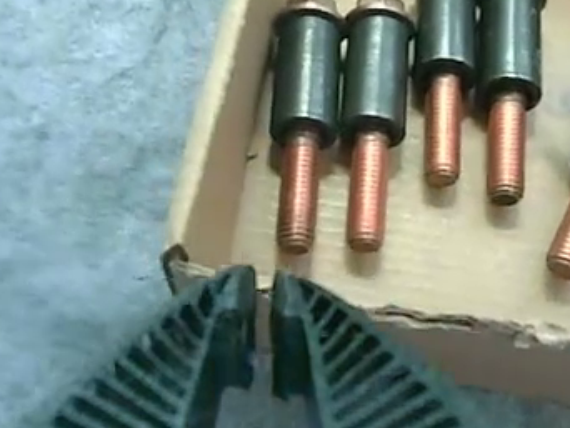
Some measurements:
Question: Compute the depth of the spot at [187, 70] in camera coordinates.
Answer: 21.8 cm

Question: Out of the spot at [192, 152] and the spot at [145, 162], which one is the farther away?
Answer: The spot at [145, 162]

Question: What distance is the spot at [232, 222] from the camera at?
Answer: 19.0 cm

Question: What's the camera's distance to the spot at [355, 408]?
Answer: 9.7 cm

